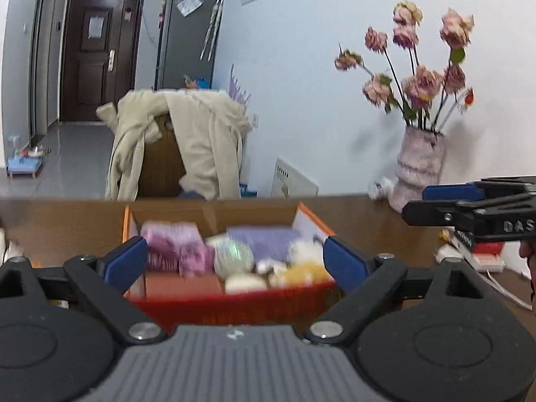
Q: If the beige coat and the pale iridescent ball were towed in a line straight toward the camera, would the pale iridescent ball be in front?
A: Yes.
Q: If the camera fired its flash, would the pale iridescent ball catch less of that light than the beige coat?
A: No.
